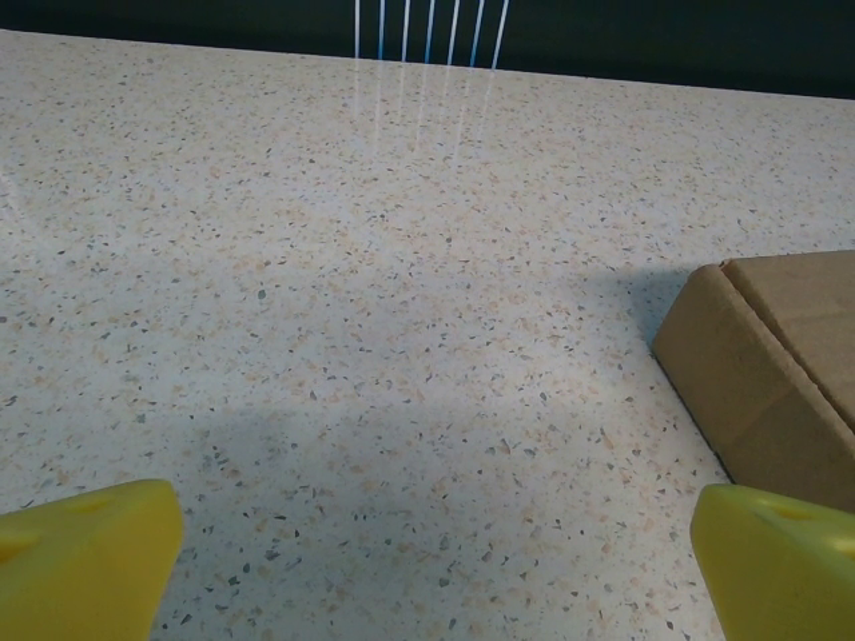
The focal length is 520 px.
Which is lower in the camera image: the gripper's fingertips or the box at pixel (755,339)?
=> The gripper's fingertips.
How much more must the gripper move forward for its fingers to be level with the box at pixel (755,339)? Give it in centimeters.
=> 8.5 centimetres.
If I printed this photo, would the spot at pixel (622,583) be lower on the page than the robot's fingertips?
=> Yes.
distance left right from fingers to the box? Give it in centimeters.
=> Right: 10.7 centimetres.
